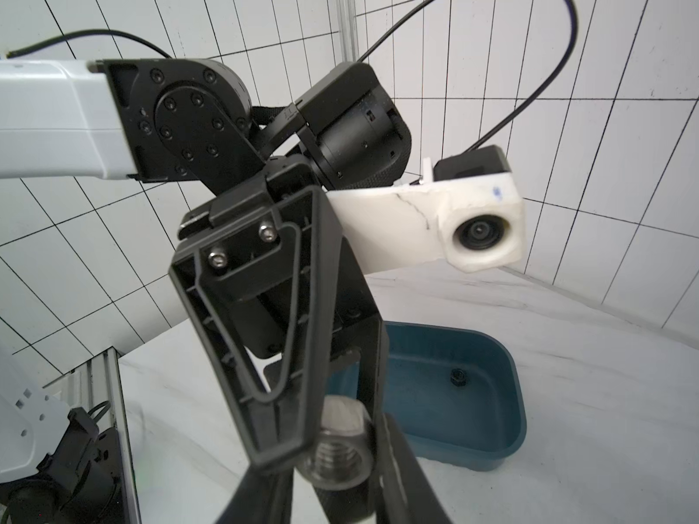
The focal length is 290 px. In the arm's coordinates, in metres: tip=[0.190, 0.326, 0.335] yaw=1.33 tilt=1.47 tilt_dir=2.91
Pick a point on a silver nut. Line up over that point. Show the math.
Silver nut: pixel (338, 463)
Spot straight below the gripper: (336, 429)
Offset right in the picture ≈ 0.000 m
Offset up in the picture ≈ -0.008 m
Picture right, in the arm's axes = (cos(yaw), sin(yaw)) = (cos(1.33), sin(1.33)) = (0.238, 0.971)
Picture up, in the arm's axes = (-sin(yaw), cos(yaw)) = (-0.971, 0.238)
Move = offset right * picture right + offset up * picture up = 0.000 * (0.238, 0.971) + (-0.008) * (-0.971, 0.238) = (0.008, -0.002) m
Target = tip + move = (0.190, 0.326) + (0.008, -0.002) = (0.198, 0.324) m
Distance to move = sqrt(0.008^2 + (-0.002)^2) = 0.008 m
Already lined up (within 0.02 m)? 0.008 < 0.02, so yes
